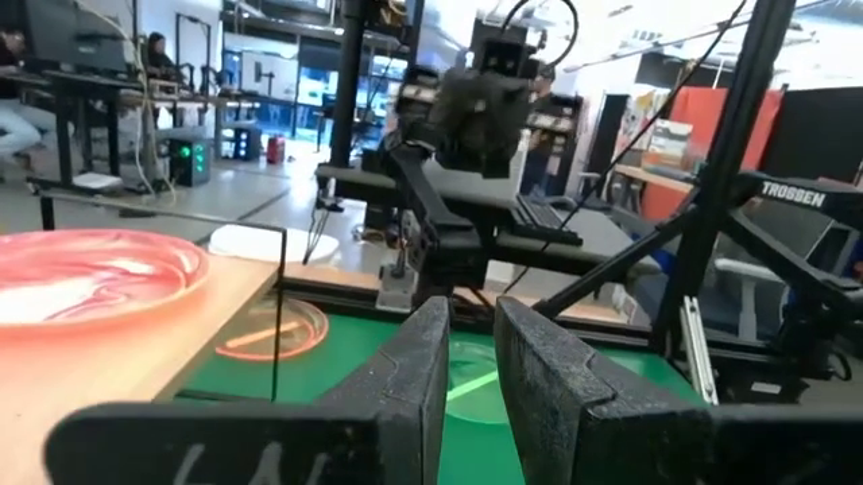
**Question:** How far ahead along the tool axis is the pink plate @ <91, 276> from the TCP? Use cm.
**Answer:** approximately 17.0 cm

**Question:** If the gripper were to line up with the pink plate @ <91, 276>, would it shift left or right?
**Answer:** left

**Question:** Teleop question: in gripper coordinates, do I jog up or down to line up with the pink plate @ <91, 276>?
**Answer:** down

